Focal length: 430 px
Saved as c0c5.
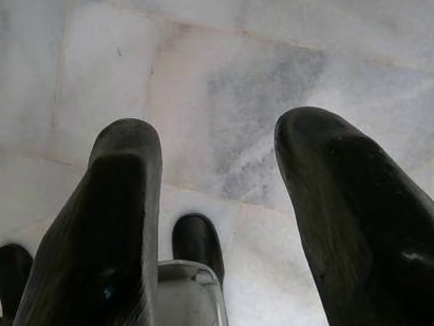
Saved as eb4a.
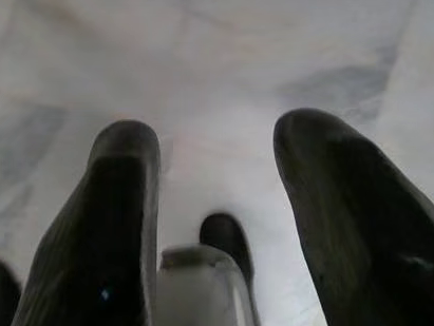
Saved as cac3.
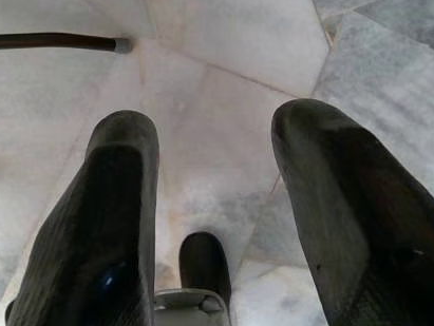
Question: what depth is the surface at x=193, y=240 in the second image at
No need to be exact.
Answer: The camera is 661mm from the surface at x=193, y=240 in the second image.

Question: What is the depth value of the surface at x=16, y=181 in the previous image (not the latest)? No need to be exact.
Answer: It's 664mm away.

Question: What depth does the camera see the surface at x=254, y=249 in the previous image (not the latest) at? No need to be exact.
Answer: The surface at x=254, y=249 in the previous image (not the latest) sits about 660mm away.

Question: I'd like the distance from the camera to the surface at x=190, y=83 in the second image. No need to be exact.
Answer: I'd estimate 670mm.

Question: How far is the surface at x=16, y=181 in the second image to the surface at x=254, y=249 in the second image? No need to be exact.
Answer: Best guess: 391mm.

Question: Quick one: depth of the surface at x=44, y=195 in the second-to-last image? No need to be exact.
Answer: 664mm or so.

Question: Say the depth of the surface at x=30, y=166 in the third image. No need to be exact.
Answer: The depth is 682mm.

